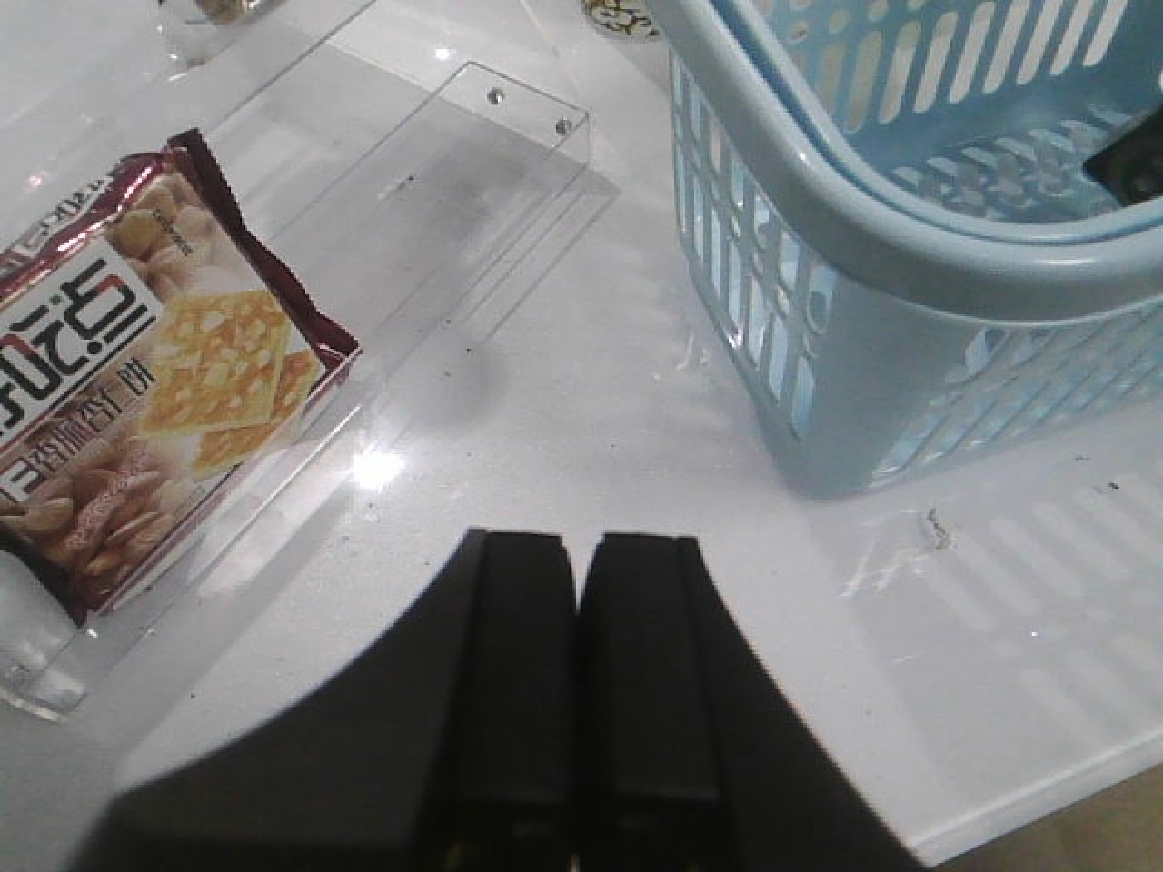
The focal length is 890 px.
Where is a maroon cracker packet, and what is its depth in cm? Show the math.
Location: (168, 353)
Opposite edges: (17, 241), (224, 490)
Size in the image = √((224 - 17)² + (490 - 241)²) = 324 px
Physical size ≈ 11.4 cm
Depth = focal length · physical size / size in the image = 890 · 11.4 / 324 = 31.3 cm
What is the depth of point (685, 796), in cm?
7.0
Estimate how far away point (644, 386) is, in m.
0.399
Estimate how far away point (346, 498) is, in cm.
37.6
